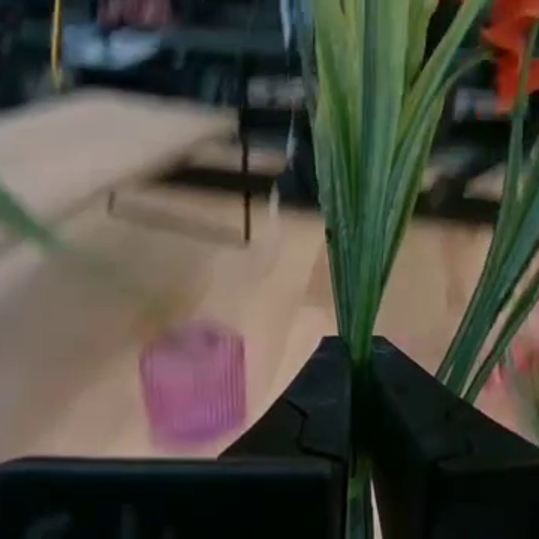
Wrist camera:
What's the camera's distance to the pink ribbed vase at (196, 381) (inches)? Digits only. 11.7
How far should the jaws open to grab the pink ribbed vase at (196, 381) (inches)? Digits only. 2.6
